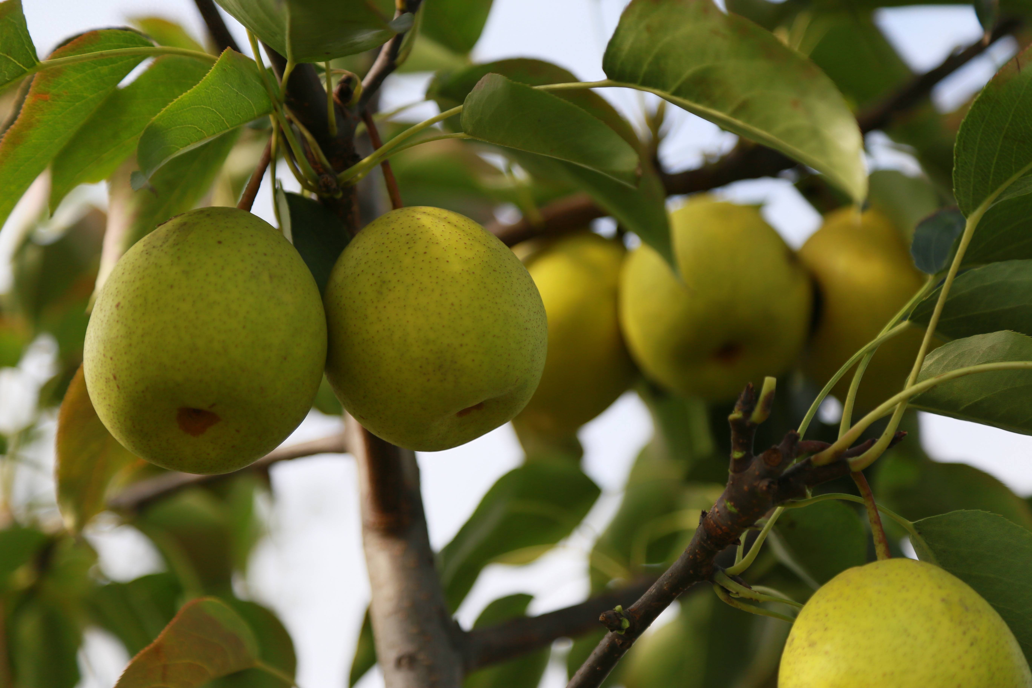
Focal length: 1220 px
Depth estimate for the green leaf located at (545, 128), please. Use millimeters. 339 millimeters
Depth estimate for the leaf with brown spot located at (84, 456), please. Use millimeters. 449 millimeters
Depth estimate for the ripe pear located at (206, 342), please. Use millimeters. 314 millimeters
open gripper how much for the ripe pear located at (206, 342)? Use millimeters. 70 millimeters
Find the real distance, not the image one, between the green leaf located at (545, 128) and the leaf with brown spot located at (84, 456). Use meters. 0.22 meters
